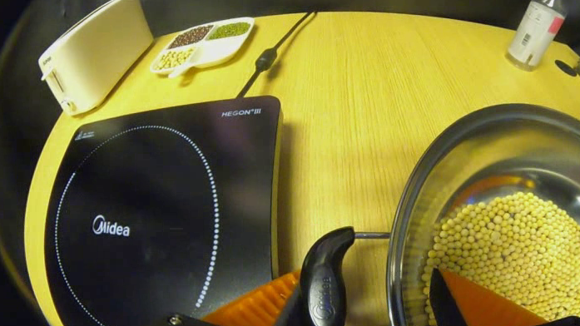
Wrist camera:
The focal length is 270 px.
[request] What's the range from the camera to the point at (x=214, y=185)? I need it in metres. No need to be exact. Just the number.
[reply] 0.18
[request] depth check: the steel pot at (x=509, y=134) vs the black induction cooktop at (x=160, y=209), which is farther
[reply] black induction cooktop
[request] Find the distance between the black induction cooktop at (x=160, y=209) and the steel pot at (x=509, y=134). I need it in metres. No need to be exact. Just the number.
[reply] 0.25
